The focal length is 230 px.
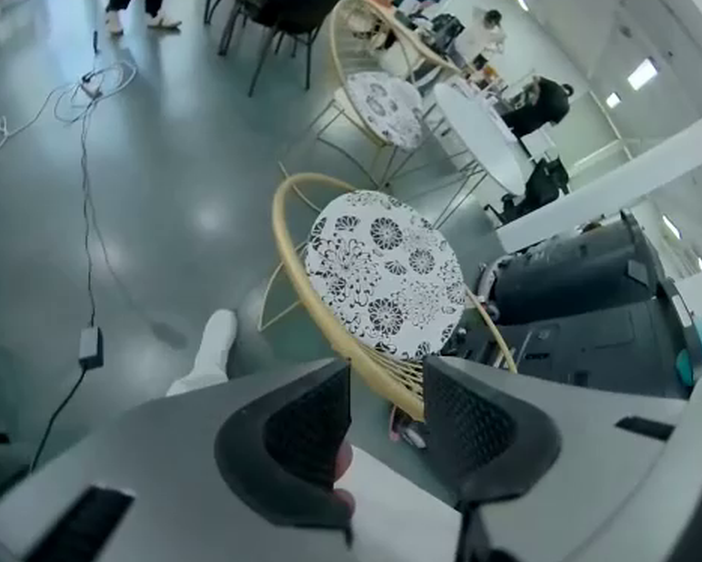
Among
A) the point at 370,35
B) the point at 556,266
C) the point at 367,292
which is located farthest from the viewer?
the point at 370,35

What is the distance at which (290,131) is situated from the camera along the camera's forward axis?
106.4 centimetres

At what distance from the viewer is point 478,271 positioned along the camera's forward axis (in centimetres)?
146.1

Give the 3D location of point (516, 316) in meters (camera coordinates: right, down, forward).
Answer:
(0.890, 0.224, 1.049)

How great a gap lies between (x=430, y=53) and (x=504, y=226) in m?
1.74

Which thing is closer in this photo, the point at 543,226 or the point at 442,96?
the point at 442,96

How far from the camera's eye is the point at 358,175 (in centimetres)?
119.8

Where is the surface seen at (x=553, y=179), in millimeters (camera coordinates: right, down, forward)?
(1605, -777, 1246)

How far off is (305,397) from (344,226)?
42.7 centimetres

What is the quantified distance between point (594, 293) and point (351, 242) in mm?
1100

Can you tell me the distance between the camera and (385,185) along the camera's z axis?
4.179 feet

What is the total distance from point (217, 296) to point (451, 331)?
0.76 m

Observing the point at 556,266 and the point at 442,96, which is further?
the point at 556,266

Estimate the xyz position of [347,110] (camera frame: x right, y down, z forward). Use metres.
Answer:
(-0.029, -0.543, 0.610)

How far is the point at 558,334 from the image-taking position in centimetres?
58.8

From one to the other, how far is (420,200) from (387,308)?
117.3 cm

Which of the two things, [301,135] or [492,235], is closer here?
[301,135]

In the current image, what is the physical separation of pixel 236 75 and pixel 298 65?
1.672 ft

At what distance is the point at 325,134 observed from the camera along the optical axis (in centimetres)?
116.1

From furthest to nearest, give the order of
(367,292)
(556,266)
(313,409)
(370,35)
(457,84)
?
(370,35) → (457,84) → (556,266) → (367,292) → (313,409)

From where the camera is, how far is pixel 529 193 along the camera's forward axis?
1480 millimetres

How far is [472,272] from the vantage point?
4.705 feet

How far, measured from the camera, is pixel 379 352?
0.41m
